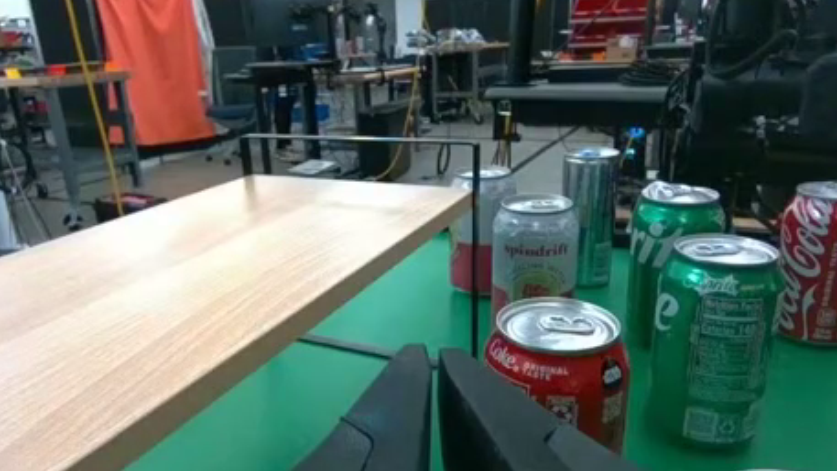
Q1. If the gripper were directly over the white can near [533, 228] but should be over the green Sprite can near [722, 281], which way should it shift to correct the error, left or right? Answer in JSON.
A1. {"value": "right"}

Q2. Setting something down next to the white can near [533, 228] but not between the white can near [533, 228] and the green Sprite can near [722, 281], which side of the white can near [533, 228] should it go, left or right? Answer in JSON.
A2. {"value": "left"}

